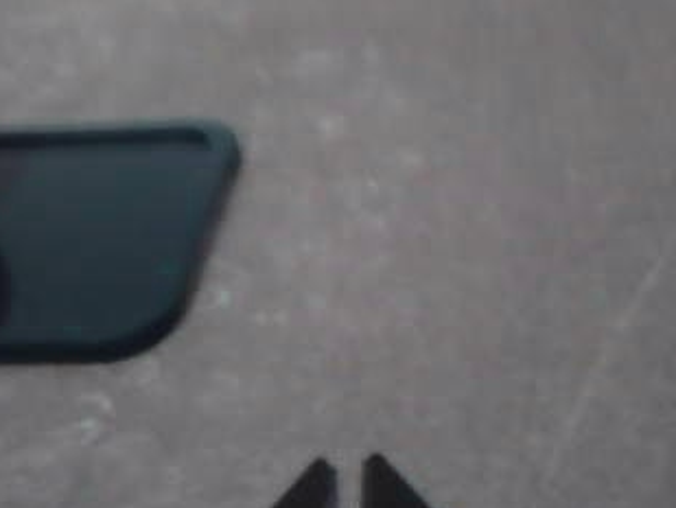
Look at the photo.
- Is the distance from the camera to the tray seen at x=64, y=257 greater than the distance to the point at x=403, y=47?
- Nope.
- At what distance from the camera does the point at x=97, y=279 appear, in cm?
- It's about 36.0 cm away.
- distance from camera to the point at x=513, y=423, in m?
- Around 0.292 m.
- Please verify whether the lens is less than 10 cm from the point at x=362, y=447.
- Nope.
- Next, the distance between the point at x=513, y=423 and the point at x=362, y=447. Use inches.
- I get 1.8 in.
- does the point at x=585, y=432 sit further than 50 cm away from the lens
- Nope.
